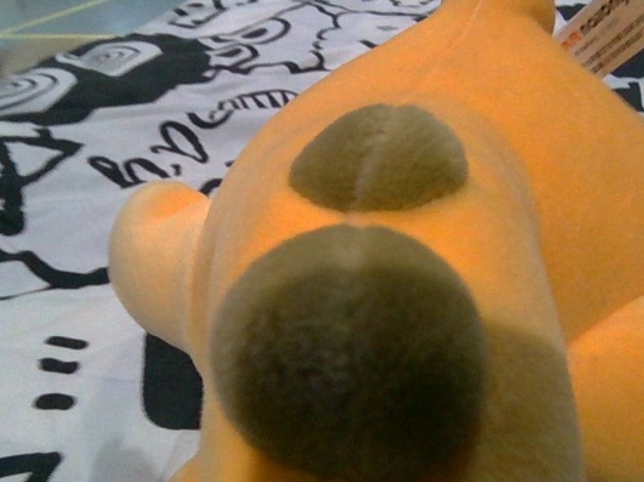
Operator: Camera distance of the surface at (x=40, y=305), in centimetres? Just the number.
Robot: 28.6
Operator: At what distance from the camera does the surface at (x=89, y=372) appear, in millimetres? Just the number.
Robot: 239
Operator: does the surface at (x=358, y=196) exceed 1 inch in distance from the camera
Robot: yes
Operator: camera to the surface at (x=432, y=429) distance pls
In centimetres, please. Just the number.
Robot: 7.1
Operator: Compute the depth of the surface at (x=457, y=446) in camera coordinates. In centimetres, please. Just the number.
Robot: 7.1
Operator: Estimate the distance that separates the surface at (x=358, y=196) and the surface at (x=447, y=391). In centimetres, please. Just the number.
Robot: 2.8
